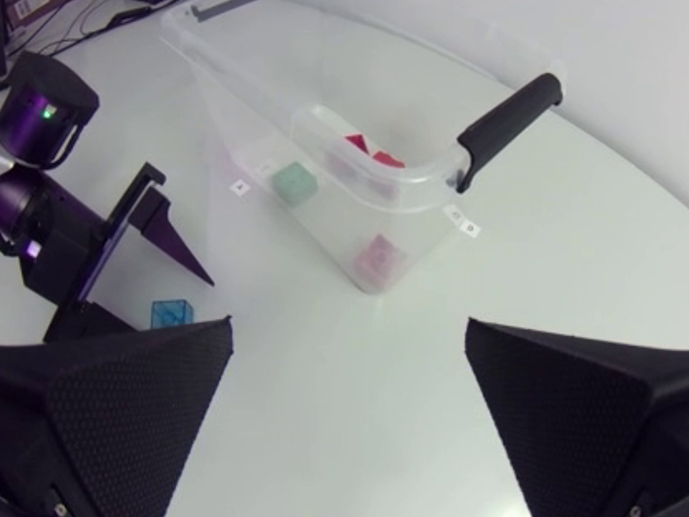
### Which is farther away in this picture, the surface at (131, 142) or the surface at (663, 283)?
surface at (131, 142)

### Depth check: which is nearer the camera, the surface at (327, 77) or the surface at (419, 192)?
surface at (419, 192)

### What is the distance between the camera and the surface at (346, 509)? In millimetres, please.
231

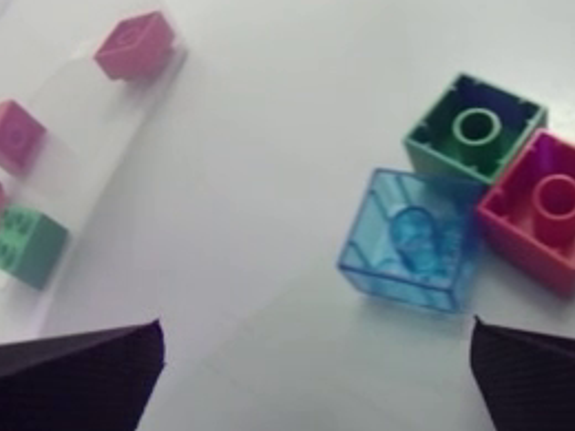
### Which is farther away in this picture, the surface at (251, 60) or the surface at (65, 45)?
surface at (251, 60)

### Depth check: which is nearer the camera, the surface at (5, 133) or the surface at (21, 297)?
surface at (5, 133)

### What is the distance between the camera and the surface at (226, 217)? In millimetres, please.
186

